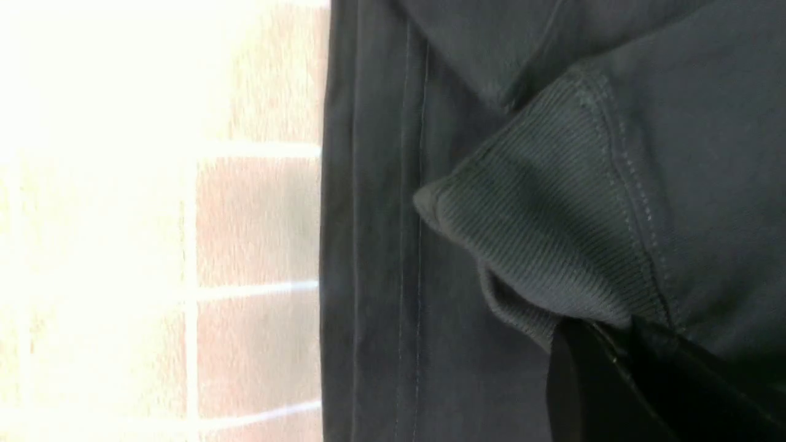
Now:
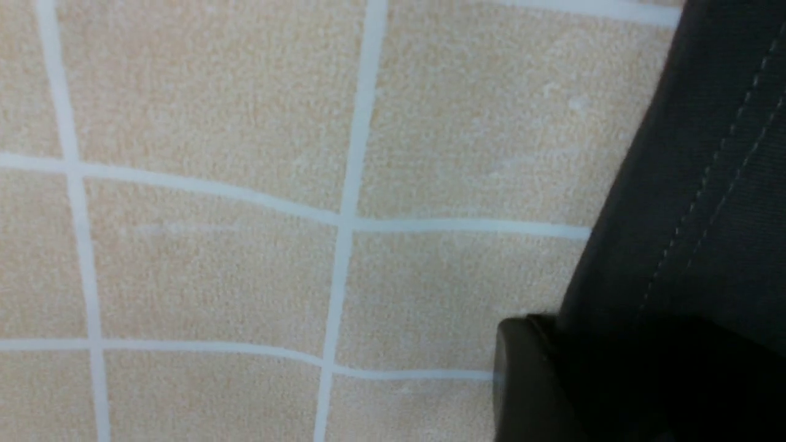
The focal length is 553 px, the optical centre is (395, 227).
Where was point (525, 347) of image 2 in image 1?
on the gripper
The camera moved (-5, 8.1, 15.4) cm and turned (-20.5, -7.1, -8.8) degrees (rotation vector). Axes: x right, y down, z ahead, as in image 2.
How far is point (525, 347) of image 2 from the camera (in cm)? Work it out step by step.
In image 1: it moves with the camera, so can't triangulate
Depth ≈ 10.2 cm
